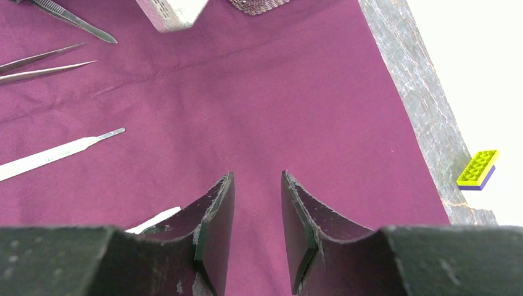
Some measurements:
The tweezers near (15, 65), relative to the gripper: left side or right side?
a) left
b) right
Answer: a) left
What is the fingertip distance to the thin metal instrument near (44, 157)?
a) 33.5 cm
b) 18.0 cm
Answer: b) 18.0 cm
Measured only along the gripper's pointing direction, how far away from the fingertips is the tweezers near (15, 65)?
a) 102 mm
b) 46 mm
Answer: a) 102 mm
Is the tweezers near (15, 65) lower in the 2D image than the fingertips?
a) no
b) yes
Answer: a) no
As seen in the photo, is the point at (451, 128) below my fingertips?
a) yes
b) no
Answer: b) no
